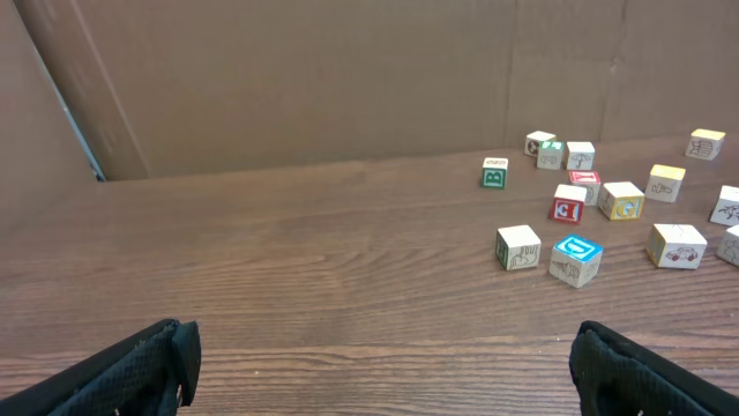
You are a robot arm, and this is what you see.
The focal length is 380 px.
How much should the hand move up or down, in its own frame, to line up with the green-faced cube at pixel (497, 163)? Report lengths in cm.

Down by 9.0 cm

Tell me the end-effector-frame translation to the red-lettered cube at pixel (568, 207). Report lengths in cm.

Right by 21.4 cm, down by 10.4 cm and forward by 29.3 cm

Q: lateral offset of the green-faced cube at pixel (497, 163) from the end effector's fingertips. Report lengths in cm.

Right by 16.4 cm

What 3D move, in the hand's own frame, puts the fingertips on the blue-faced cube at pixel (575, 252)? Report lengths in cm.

Right by 17.7 cm, down by 10.3 cm and forward by 20.3 cm

